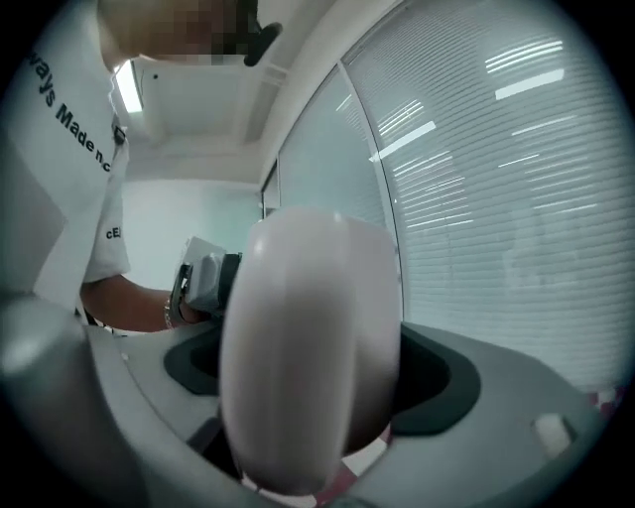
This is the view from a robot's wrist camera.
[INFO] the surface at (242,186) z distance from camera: 231.5 centimetres
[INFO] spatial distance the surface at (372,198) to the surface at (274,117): 224.0 centimetres
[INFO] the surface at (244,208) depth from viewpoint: 231.3 centimetres
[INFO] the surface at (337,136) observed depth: 70.4 centimetres
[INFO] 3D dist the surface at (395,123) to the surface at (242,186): 253.0 centimetres
